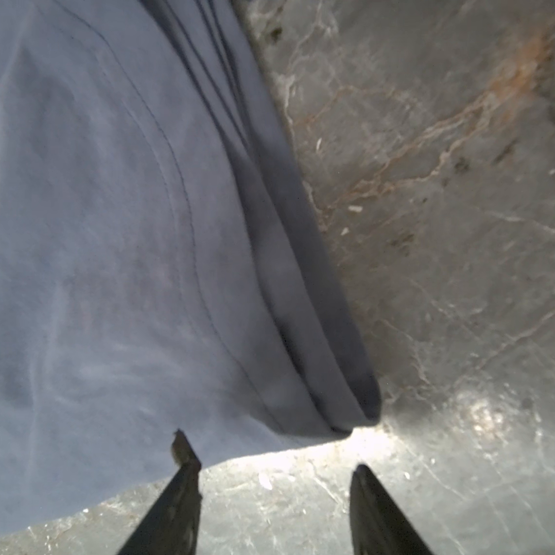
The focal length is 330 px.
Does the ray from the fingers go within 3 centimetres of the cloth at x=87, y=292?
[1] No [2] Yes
1
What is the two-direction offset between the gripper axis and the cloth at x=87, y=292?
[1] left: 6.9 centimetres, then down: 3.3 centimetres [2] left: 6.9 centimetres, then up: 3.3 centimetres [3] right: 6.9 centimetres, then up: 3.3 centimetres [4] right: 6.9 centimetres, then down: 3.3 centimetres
2
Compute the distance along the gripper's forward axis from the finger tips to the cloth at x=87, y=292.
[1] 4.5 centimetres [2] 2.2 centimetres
1
